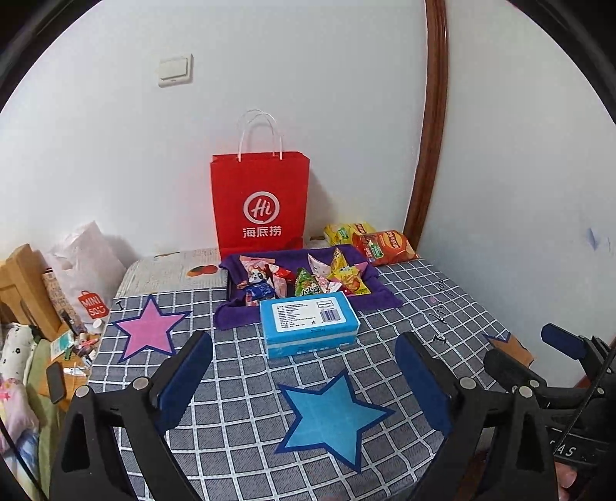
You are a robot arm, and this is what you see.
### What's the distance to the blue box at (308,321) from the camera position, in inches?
14.7 inches

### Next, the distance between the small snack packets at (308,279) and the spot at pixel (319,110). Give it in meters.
0.455 meters

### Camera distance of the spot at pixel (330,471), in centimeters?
21.3 centimeters

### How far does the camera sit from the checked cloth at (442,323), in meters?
0.444 meters

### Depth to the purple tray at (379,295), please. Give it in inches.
18.8 inches

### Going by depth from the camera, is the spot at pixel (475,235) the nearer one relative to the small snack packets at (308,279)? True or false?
False

